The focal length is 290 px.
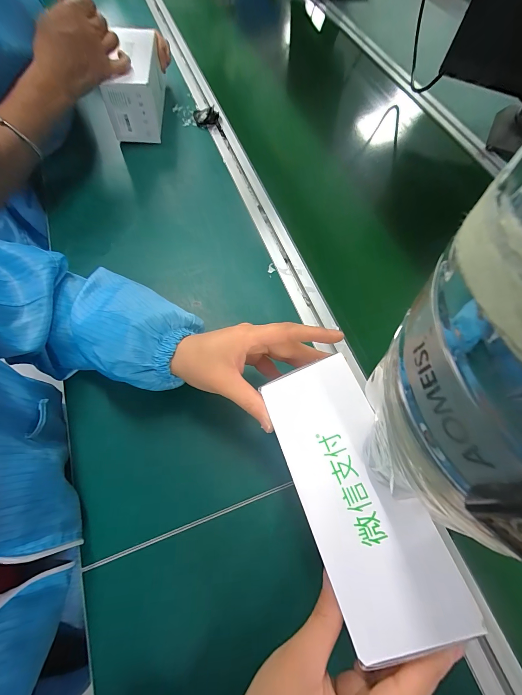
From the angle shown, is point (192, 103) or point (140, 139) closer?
point (140, 139)

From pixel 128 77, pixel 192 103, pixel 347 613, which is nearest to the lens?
pixel 347 613

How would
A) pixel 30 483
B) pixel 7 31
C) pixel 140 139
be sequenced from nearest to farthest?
pixel 30 483 → pixel 7 31 → pixel 140 139

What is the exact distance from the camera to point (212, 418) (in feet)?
1.071

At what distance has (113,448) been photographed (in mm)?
321

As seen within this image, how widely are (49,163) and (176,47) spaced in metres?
0.454

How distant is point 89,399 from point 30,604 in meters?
0.181

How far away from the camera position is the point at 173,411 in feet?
1.089

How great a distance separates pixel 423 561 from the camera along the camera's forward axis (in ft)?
0.565

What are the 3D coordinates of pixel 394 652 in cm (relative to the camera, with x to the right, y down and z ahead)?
(7.7, 17.5, 16.4)

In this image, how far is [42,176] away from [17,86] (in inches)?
4.32

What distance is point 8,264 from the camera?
271 mm

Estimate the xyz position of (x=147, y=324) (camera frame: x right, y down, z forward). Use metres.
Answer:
(-0.102, -0.021, 0.259)

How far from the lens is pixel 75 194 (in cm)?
48.0

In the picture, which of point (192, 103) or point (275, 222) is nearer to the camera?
point (275, 222)

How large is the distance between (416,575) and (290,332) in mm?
178

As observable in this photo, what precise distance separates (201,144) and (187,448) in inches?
20.59

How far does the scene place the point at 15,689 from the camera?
7.10 inches

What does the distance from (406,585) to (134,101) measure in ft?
2.178

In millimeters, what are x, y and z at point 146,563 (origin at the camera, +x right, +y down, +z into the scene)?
(-106, 200, 266)

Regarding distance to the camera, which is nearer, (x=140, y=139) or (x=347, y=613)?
(x=347, y=613)

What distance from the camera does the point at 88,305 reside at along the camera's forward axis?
11.18 inches

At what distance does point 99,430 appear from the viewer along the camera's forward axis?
0.325 metres
